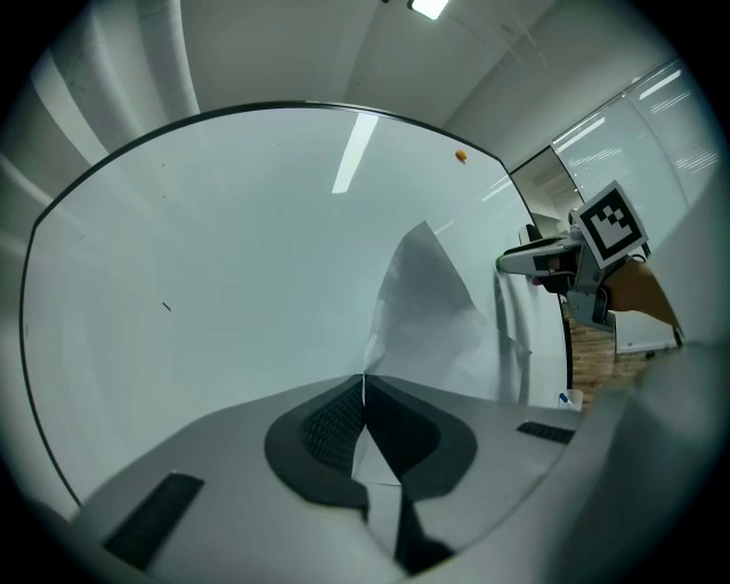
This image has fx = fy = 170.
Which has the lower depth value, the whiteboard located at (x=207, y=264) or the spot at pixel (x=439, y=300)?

whiteboard located at (x=207, y=264)

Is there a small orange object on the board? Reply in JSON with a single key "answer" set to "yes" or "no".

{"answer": "yes"}

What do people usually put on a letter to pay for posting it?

A postage stamp

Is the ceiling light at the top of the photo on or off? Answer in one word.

On

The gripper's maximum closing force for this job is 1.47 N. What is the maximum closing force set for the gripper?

The maximum closing force is set to 1.47 N.

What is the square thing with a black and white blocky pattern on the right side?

It is a printed visual marker tag attached to a hand-held gripper.

